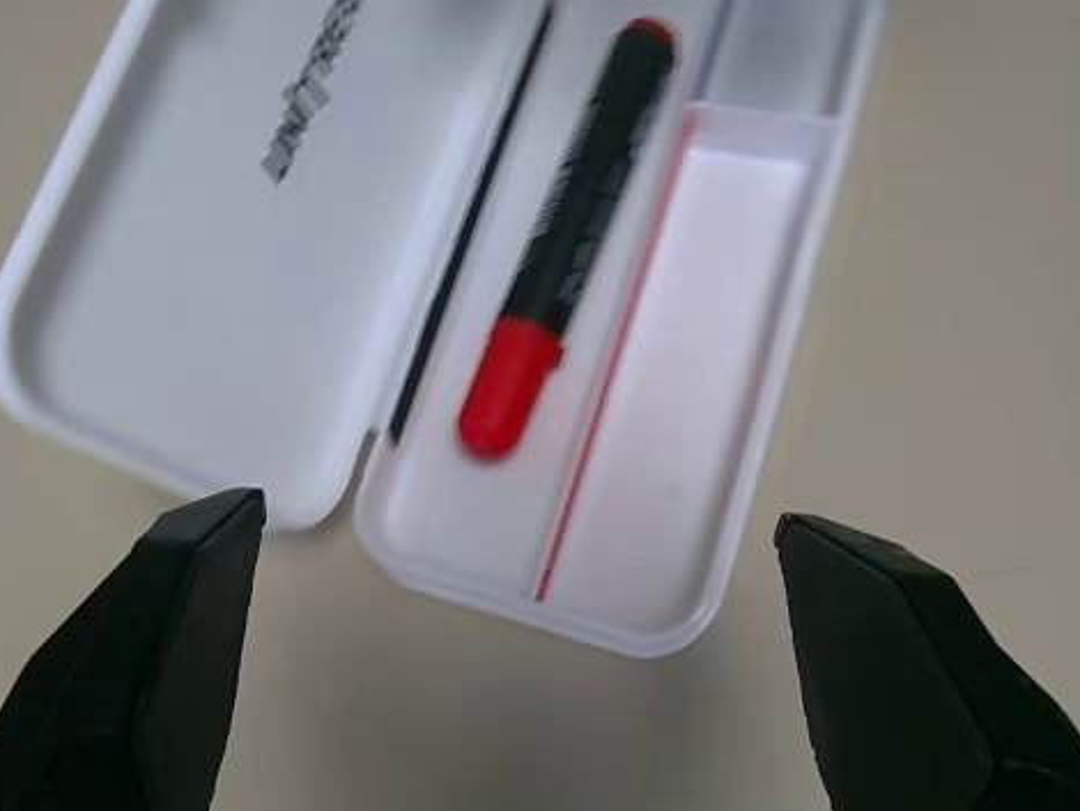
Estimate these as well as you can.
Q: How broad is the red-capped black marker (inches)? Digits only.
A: 0.7
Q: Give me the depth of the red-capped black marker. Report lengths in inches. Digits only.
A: 8.3
